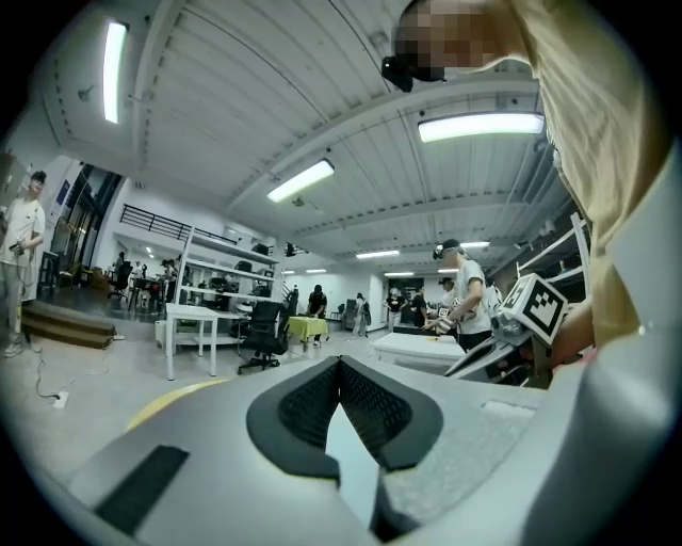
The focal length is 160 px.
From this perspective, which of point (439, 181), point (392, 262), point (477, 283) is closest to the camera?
point (477, 283)

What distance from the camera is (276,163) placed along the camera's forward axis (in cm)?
192.1

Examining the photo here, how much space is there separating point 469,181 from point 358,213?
227.2cm

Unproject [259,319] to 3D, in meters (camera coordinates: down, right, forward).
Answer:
(0.791, -1.371, 2.431)

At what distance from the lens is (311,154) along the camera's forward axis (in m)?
1.98

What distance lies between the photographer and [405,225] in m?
3.78

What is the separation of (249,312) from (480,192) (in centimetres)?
485.9

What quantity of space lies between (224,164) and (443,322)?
364.4 cm

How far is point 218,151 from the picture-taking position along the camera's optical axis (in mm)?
1759

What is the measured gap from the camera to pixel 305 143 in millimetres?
1620

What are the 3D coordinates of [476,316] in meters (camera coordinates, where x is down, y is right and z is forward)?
(0.361, 1.076, 1.059)

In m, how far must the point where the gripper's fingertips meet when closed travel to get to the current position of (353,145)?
2.43

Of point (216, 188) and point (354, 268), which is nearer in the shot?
point (216, 188)

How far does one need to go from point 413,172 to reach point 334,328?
5.55 metres

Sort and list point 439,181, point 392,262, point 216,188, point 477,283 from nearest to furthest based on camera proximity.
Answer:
point 477,283 < point 439,181 < point 216,188 < point 392,262

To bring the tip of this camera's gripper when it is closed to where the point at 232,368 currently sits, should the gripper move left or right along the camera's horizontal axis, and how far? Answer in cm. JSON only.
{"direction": "left", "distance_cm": 158.2}

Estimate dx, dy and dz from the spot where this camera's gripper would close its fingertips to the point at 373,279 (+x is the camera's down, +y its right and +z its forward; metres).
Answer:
(0.266, 1.129, 5.829)

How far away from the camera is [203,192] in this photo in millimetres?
2611

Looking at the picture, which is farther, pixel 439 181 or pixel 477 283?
pixel 439 181

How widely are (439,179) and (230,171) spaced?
3.52 m

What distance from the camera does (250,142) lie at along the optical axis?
5.565ft

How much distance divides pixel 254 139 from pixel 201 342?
3130 mm

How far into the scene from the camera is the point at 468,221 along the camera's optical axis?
316.3 cm

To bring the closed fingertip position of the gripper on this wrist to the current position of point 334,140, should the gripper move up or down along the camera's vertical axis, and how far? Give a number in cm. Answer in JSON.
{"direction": "up", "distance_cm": 174.5}

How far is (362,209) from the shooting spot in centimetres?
333.4

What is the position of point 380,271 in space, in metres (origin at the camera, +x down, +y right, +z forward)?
(0.002, 1.457, 6.097)

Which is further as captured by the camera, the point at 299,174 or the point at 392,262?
the point at 392,262
